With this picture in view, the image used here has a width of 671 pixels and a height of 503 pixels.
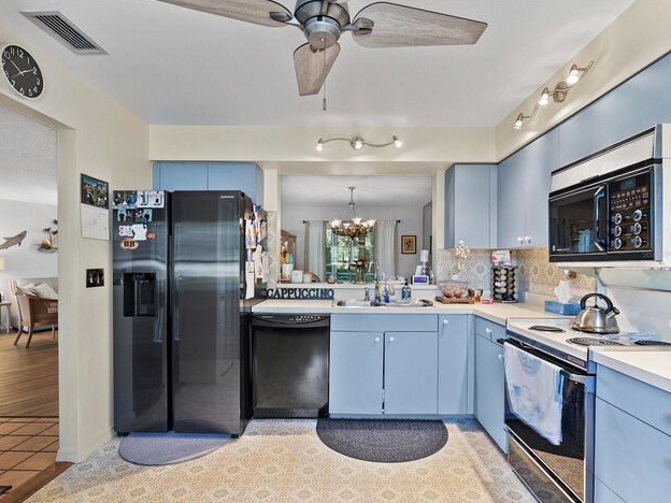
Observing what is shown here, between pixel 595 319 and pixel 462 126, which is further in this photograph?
pixel 462 126

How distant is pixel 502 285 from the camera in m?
3.37

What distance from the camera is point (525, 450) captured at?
2.08 metres

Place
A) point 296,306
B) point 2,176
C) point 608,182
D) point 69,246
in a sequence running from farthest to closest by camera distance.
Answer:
point 2,176, point 296,306, point 69,246, point 608,182

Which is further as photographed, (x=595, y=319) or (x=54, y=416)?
(x=54, y=416)

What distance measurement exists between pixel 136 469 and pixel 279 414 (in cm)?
103

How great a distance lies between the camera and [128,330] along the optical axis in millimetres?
2744

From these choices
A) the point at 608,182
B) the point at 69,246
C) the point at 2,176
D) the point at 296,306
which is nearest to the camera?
the point at 608,182

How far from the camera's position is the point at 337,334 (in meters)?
2.97

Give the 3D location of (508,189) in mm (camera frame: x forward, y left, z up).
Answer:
(3100, -1421, 509)

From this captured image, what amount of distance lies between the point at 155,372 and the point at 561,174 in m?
2.98

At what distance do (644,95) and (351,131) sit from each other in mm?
2098

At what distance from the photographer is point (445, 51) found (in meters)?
2.11

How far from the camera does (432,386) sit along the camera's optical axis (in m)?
2.94

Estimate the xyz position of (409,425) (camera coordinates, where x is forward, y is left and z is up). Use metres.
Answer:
(2.92, -0.57, -1.35)

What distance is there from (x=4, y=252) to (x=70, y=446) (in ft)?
20.5

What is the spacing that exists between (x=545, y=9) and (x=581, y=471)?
2080 mm

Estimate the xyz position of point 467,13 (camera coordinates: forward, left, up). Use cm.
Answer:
(179, -63, 113)

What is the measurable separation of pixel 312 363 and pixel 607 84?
2555 mm

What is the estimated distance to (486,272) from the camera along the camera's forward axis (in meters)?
3.58

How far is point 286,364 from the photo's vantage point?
2963mm

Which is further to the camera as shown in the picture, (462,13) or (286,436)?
(286,436)

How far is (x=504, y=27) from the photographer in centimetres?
190
